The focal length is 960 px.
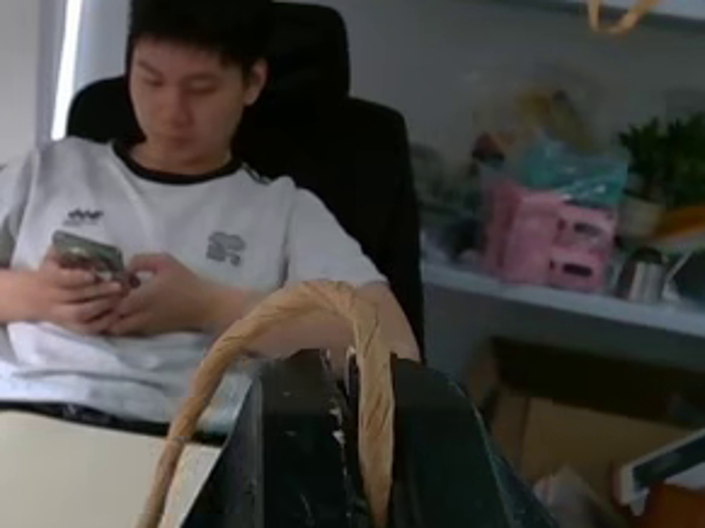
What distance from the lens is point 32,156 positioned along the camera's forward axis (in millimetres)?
1285

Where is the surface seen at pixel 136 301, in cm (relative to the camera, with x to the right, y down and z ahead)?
(-24.0, 4.1, 104.7)

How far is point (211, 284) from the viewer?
110.6cm

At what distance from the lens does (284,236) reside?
1.235 m

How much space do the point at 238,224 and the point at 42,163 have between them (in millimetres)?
288

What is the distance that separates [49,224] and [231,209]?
0.236 metres

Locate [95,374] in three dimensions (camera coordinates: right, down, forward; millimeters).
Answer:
(-289, 124, 1050)

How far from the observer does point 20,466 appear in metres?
0.627

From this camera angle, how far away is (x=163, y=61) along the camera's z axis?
3.704ft

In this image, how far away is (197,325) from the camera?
1.079m

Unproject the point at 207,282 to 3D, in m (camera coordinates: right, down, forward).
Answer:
(-0.170, 0.021, 1.107)

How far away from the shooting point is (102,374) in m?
1.051

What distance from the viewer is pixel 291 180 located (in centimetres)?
131.5

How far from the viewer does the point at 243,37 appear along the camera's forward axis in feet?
3.765
